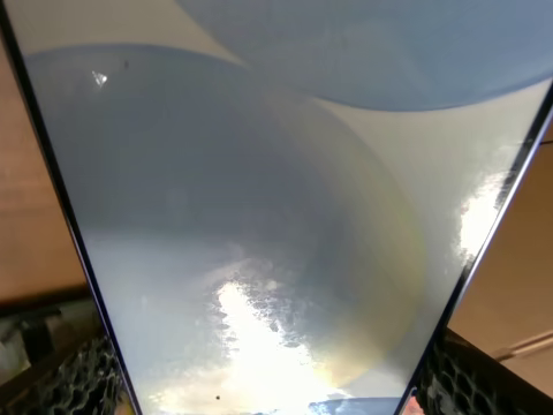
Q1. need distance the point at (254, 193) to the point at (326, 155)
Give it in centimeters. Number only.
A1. 1.4

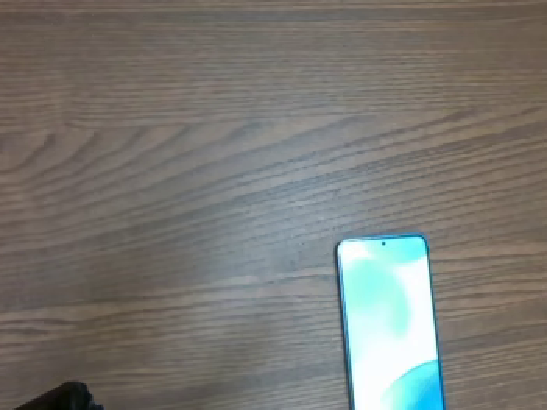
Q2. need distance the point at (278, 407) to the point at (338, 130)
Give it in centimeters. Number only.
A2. 22.1

